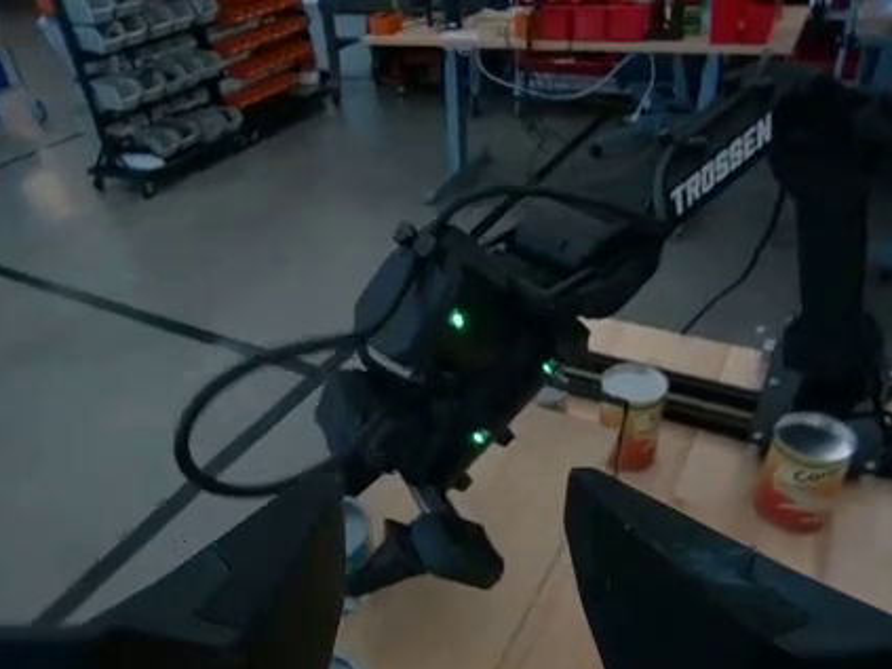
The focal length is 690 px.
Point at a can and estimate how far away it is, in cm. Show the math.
Position in the image: (812, 446)
Endpoints: (785, 528), (823, 414)
Apparent span = sqrt((823 - 785)**2 + (528 - 414)**2) = 120 px
Physical span ~ 11.7 cm
Depth = focal length * physical span / apparent span = 690 * 11.7 / 120 = 67.3 cm
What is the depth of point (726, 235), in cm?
312.3
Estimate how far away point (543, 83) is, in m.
3.619
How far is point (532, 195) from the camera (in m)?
0.423
